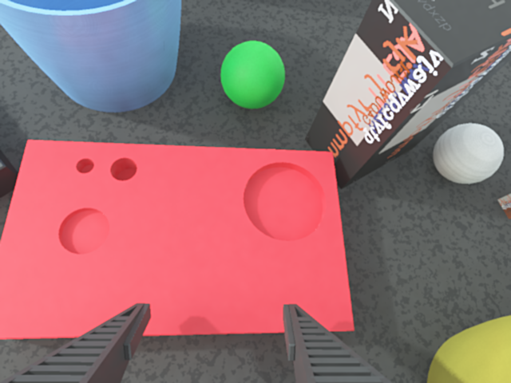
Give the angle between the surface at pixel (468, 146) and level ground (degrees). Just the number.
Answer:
38
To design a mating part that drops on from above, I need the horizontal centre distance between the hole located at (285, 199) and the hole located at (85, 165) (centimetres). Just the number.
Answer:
11.1
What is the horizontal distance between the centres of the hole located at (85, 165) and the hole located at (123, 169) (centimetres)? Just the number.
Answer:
2.0
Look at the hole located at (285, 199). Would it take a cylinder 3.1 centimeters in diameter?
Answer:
Yes.
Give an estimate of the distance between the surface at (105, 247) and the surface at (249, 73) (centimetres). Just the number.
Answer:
12.9
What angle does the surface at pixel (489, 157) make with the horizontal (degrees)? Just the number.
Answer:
35
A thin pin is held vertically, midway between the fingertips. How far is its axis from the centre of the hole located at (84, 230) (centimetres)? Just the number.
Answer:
7.8
